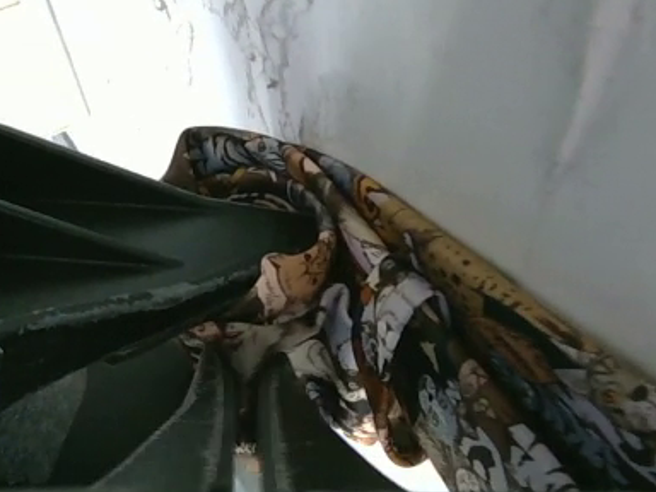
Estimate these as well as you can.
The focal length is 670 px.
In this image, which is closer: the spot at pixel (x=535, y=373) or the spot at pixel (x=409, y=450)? The spot at pixel (x=535, y=373)
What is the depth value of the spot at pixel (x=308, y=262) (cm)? About 13.2 centimetres
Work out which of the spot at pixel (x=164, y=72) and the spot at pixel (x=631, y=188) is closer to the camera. The spot at pixel (x=631, y=188)
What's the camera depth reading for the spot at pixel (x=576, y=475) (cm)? About 9.5 centimetres
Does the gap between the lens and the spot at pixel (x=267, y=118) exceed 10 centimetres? Yes
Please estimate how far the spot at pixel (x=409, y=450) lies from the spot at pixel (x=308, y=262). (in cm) About 4.2 centimetres
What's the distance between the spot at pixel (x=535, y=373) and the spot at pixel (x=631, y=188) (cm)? About 3.1 centimetres
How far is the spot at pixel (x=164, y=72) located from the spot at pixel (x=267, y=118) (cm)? About 7.9 centimetres
